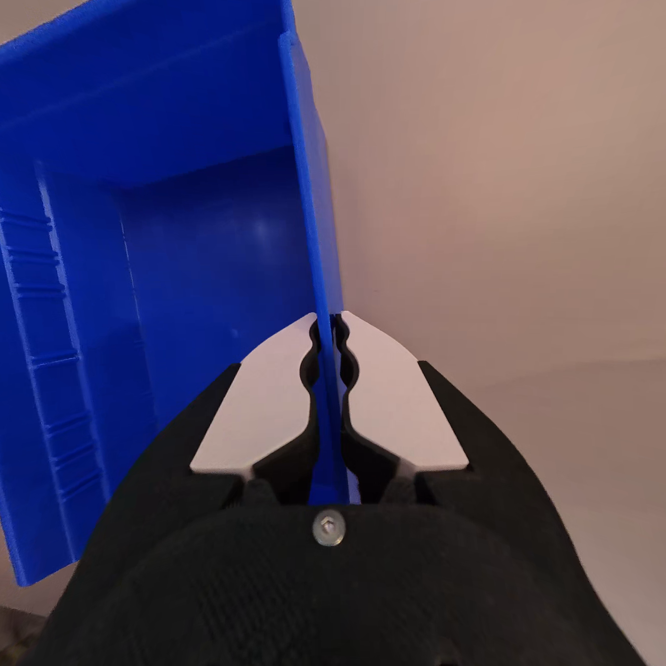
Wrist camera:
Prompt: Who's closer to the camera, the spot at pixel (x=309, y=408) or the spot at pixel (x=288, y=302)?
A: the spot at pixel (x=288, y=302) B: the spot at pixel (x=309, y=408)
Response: B

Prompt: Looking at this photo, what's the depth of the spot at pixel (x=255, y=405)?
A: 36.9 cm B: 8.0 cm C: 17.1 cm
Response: B

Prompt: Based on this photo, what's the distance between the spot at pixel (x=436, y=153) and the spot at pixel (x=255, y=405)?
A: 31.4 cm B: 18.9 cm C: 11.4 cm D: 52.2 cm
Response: B

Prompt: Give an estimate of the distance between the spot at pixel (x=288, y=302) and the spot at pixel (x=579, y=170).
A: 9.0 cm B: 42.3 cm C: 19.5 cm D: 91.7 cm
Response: C

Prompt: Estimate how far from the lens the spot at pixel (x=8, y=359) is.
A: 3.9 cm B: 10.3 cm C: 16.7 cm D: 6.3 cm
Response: C

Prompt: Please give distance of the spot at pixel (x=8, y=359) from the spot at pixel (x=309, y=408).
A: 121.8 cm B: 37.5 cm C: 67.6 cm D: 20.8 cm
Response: D

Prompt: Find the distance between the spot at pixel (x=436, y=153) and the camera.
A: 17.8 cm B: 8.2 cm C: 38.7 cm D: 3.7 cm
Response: A

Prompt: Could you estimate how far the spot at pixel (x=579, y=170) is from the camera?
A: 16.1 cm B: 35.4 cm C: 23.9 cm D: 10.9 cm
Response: A

